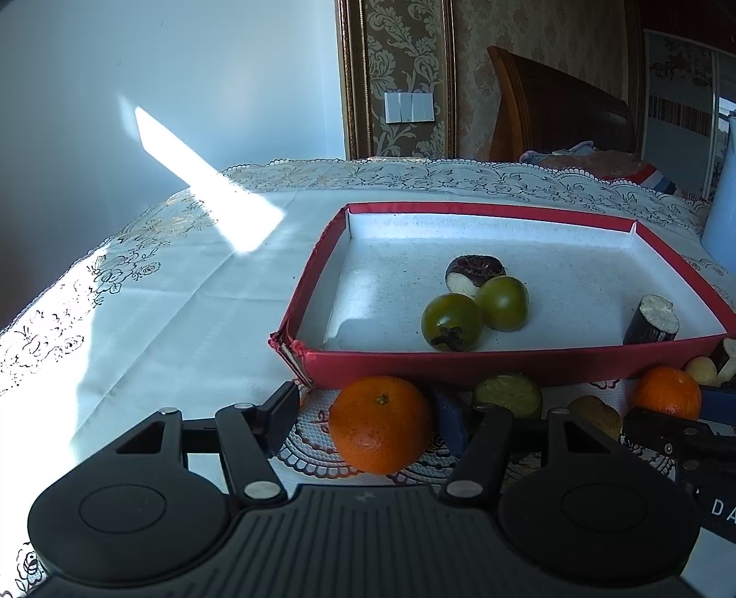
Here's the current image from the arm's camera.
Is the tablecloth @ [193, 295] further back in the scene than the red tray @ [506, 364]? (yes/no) yes
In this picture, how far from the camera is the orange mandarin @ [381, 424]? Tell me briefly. 0.124 m, roughly.
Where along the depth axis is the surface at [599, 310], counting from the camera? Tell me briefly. Maybe 0.211 m.
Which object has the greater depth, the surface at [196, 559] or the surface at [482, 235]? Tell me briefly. The surface at [482, 235] is farther.
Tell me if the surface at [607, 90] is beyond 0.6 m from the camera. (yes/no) yes
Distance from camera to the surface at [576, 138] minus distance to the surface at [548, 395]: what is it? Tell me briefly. It's 1.088 m farther away.
